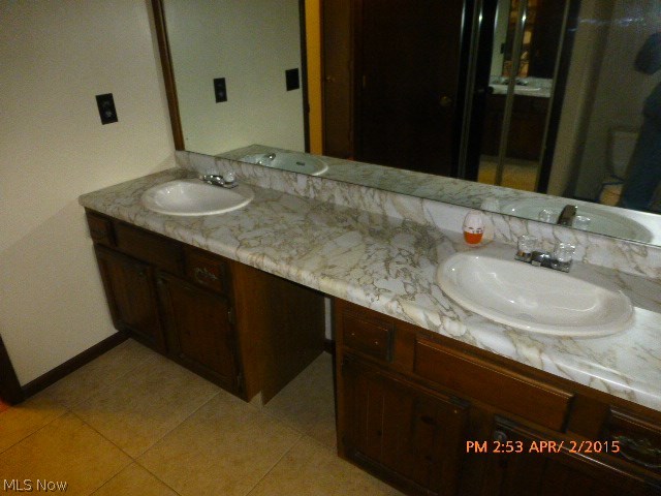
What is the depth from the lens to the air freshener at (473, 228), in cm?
149.9
